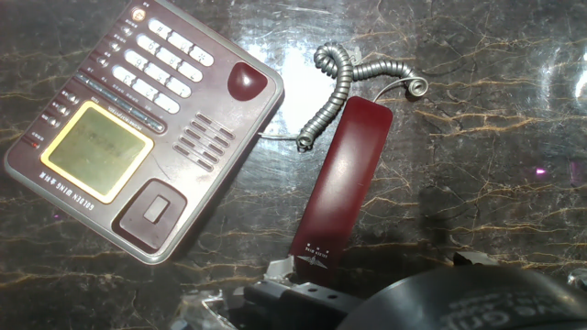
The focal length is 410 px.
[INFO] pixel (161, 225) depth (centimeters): 37
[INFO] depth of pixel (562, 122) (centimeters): 42
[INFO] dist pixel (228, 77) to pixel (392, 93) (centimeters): 16
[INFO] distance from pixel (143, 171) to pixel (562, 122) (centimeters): 41
